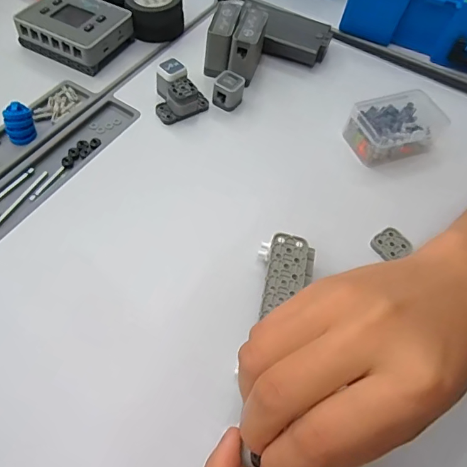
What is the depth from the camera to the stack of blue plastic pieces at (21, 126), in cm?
38.4
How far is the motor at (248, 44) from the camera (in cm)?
42.6
